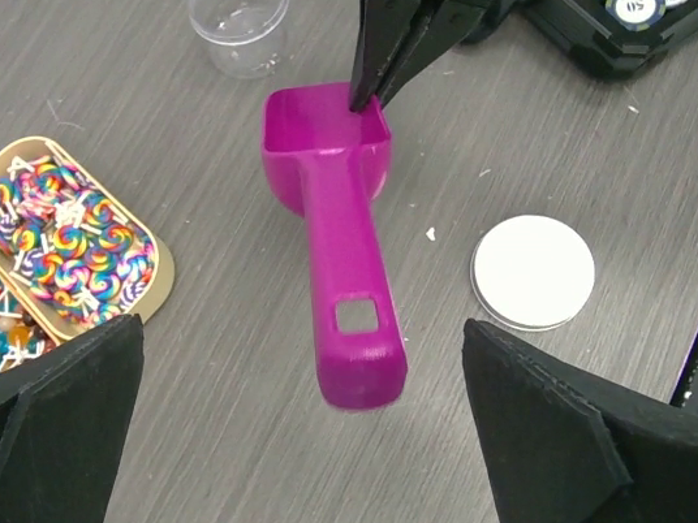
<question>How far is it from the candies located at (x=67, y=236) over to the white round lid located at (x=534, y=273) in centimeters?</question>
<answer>around 35.6cm</answer>
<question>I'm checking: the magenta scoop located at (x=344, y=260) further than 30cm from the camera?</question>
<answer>no</answer>
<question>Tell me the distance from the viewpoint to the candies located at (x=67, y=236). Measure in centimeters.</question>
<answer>around 43.0cm</answer>
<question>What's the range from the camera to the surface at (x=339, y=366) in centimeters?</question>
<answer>around 13.9cm</answer>
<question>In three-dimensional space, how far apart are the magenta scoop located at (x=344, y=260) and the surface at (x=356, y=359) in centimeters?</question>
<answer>around 3.8cm</answer>
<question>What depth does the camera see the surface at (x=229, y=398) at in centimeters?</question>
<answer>around 41.2cm</answer>
